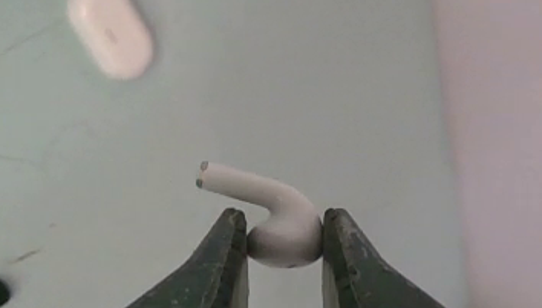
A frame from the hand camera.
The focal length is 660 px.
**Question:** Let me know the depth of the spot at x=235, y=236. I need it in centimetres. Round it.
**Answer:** 12 cm

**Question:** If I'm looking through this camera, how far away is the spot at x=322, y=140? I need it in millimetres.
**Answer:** 563 mm

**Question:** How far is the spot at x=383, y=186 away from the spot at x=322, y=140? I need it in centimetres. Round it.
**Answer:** 10 cm

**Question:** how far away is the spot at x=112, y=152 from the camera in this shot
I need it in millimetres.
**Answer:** 434 mm

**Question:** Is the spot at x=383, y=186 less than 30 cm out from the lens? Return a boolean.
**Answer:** False

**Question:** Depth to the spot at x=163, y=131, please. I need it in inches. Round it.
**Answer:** 18 in

